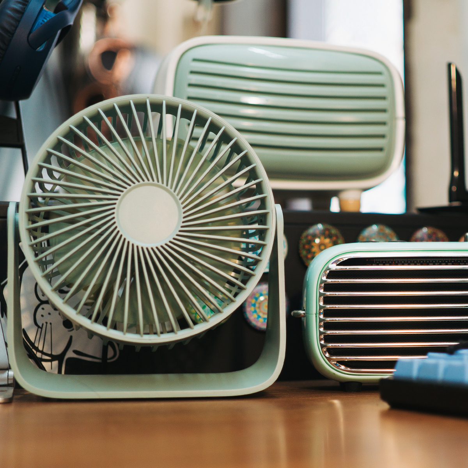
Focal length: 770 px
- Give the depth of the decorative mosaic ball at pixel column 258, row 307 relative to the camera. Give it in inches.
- 23.6 in
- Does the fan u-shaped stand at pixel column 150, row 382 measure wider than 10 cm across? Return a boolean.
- True
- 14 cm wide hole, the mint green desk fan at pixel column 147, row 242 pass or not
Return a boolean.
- False
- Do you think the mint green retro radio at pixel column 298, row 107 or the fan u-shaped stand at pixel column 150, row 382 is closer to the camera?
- The fan u-shaped stand
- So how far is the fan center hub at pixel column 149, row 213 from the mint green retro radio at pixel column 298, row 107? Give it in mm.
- 223 mm
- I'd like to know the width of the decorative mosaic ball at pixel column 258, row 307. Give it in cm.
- 3.5 cm
